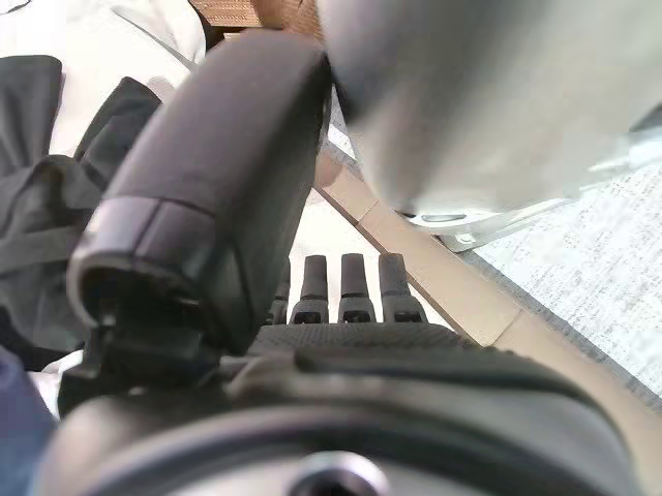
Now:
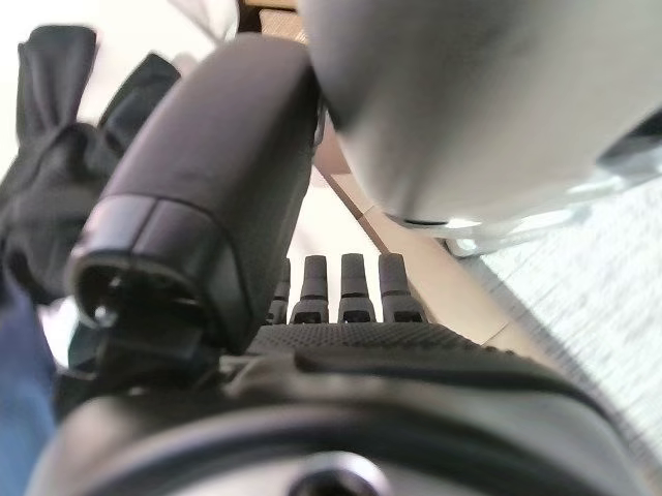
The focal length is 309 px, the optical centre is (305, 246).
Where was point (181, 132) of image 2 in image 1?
moved
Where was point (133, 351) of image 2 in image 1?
on the gripper
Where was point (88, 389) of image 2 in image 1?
on the gripper
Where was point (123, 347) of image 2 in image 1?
on the gripper
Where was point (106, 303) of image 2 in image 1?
on the gripper
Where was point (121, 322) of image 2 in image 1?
on the gripper
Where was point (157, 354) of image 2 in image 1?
on the gripper
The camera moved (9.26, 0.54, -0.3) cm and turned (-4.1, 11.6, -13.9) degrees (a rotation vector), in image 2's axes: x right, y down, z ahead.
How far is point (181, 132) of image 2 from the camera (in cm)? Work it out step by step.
Match in image 1: it moved, so can't triangulate
Depth ≈ 6.0 cm
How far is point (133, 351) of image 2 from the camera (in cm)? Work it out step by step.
Match in image 1: it moves with the camera, so can't triangulate
Depth ≈ 5.2 cm
